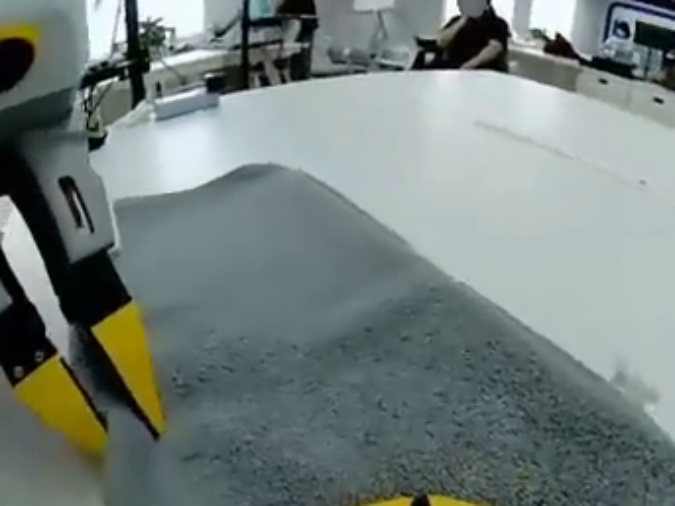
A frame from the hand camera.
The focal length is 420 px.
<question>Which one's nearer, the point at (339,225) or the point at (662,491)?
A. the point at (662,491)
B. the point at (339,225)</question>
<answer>A</answer>
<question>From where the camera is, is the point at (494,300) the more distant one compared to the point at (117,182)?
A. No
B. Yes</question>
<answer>A</answer>
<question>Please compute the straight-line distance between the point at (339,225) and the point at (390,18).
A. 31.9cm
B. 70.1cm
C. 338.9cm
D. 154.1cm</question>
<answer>C</answer>
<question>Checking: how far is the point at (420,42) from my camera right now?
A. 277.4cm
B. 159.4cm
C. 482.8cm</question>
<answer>A</answer>
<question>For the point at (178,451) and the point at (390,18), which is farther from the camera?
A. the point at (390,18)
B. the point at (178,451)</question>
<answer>A</answer>
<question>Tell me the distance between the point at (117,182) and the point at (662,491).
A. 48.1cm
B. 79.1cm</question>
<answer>A</answer>
